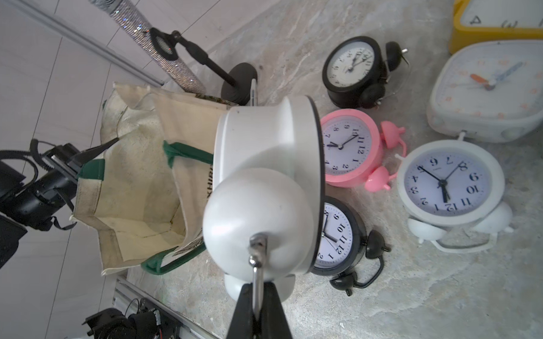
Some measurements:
<question>In terms of distance to the camera, which is greater: point 417,94 or point 24,270?</question>
<answer>point 24,270</answer>
<question>What depth would a depth sensor at the camera report for point 66,168? Use cm. A rough figure will do. Digits only.</question>
<answer>36</answer>
<question>Point 390,182 or point 314,80, which one's closer?</question>
<answer>point 390,182</answer>
<question>How far is it from point 66,168 over to point 417,94? Use cm. A rough figure will do. Digits only.</question>
<answer>60</answer>
<question>Point 210,208 — depth? Use cm. A rough figure will do. Digits only.</question>
<answer>9</answer>
<question>depth of point 251,147
Use cm. A rough figure will do. Digits only.</question>
<answer>11</answer>
